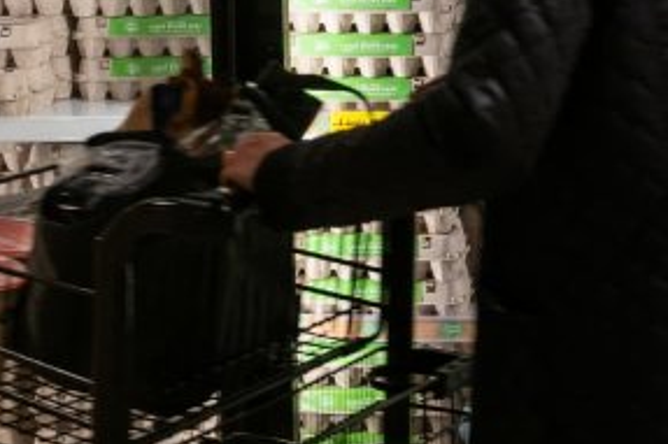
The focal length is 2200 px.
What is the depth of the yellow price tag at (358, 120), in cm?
362.8
